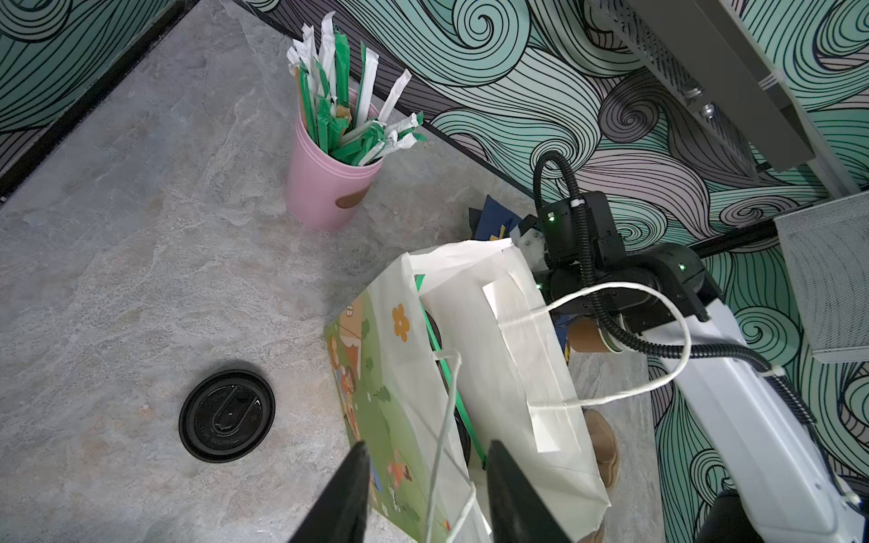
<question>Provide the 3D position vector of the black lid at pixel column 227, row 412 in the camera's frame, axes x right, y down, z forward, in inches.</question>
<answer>(-8.4, 5.2, 12.8)</answer>
